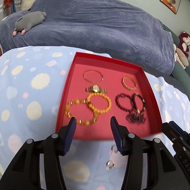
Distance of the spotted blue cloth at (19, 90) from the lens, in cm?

19.3 centimetres.

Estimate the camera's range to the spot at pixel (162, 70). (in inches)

The depth is 34.1 inches.

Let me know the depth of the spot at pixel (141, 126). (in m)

I'd estimate 0.213 metres.

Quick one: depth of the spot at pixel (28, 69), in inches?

I'd estimate 9.6 inches.

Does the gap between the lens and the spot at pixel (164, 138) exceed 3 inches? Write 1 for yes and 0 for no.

1

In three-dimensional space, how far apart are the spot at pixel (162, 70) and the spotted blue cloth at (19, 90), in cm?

130.7 centimetres

